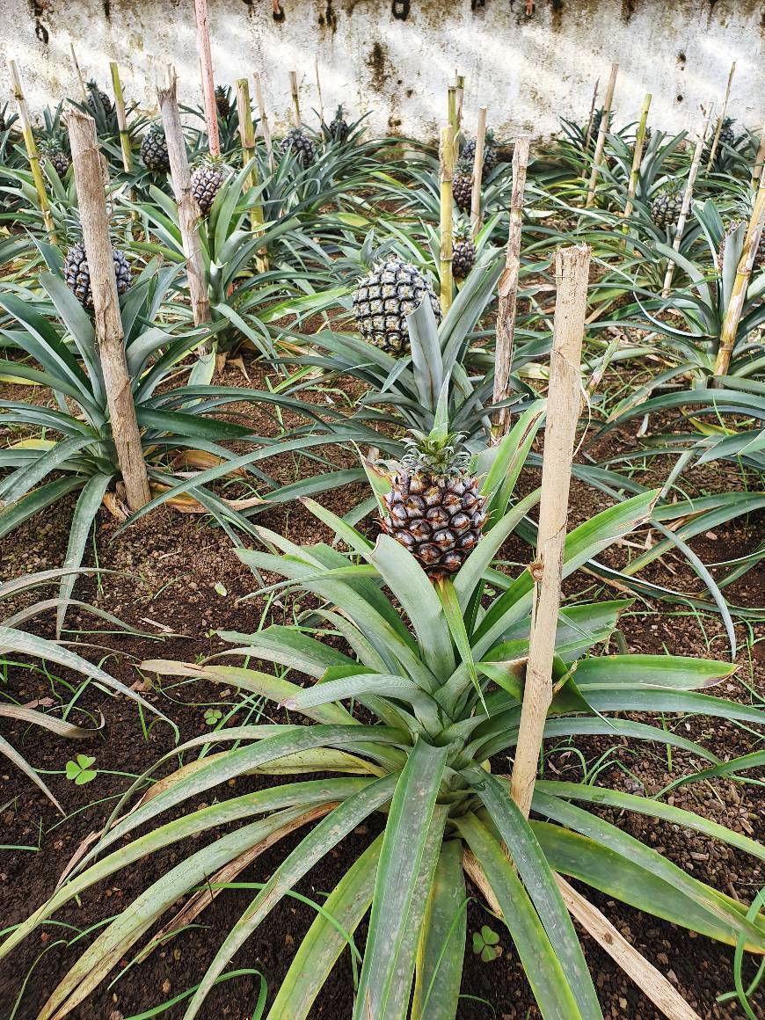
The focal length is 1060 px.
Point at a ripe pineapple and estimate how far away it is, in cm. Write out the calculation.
Pixel: (435, 504)
Opposite edges: (431, 433), (440, 576)
Apparent size = √((440 - 431)² + (576 - 433)²) = 143 px
Real size ≈ 20.1 cm
Depth = focal length · real size / apparent size = 1060 · 20.1 / 143 = 149.0 cm
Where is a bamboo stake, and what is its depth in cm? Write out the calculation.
Pixel: (552, 510)
Opposite edges: (528, 816), (580, 244)
Apparent size = √((580 - 528)² + (816 - 244)²) = 574 px
Real size ≈ 60.8 cm
Depth = focal length · real size / apparent size = 1060 · 60.8 / 574 = 112.3 cm
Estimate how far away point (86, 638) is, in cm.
197.7
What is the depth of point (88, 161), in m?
1.875
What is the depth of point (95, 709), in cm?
182.9
